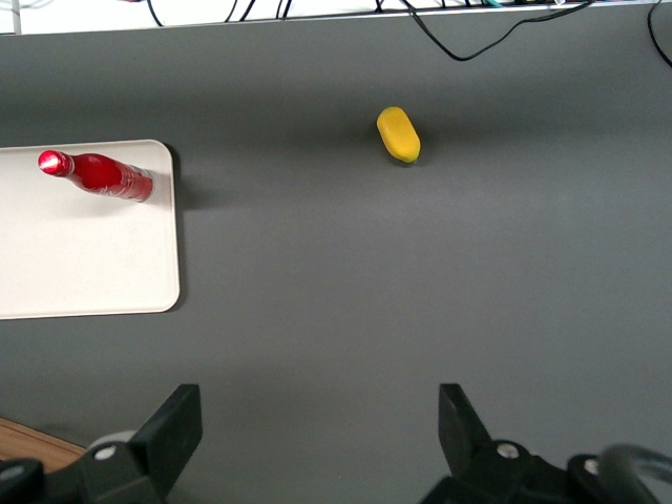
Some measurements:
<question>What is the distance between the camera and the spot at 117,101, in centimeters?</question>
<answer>62.8 centimeters.</answer>
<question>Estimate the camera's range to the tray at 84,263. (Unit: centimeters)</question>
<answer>63.2 centimeters.</answer>
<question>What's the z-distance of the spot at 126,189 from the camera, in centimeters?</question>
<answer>55.9 centimeters.</answer>
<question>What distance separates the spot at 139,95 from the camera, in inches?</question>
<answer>24.7 inches.</answer>
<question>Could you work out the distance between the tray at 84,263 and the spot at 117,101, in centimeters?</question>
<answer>25.9 centimeters.</answer>
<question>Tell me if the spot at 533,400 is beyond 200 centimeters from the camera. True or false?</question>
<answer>False.</answer>
